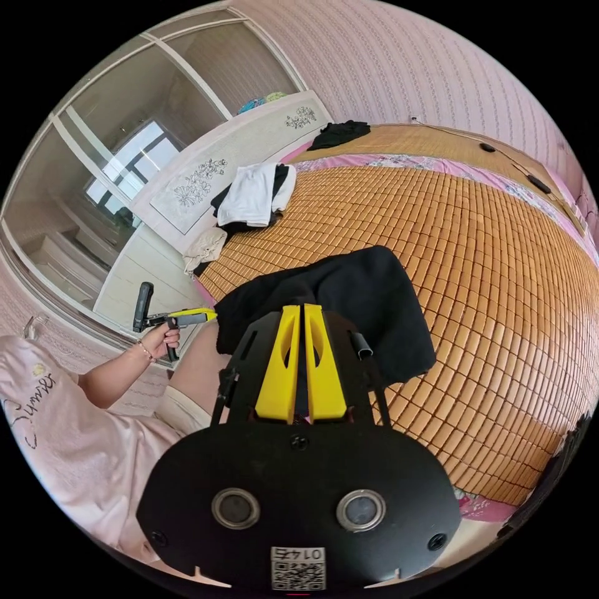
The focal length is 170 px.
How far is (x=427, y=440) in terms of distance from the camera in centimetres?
17.1

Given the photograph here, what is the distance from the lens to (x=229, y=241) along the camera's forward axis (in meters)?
0.76

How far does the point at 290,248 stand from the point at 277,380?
1.602 ft

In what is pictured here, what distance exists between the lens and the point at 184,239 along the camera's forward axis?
0.95 m

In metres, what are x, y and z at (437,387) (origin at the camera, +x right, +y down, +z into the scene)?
(0.206, 0.124, 0.200)

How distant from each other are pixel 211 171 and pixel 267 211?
758 mm

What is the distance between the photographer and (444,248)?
28.9cm

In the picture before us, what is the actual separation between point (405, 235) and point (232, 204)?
1.865ft

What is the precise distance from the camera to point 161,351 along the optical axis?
0.33 metres

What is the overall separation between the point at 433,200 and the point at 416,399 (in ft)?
1.65

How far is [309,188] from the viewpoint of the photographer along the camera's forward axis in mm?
665

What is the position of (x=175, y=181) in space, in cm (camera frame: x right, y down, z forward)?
(-76.7, -76.2, 73.9)

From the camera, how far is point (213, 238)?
75.0 centimetres

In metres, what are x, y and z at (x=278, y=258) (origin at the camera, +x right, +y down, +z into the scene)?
(-0.069, -0.147, 0.519)

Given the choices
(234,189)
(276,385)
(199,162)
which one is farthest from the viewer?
(199,162)

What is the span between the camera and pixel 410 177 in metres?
0.43

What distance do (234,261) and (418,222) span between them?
626mm

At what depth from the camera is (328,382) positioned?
0.07 m

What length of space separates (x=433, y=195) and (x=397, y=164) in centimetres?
29.0

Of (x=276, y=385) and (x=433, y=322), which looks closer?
(x=276, y=385)

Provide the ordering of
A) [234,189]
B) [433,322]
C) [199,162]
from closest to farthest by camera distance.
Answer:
[433,322] → [234,189] → [199,162]

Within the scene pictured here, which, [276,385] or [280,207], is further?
[280,207]

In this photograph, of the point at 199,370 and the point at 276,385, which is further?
the point at 199,370
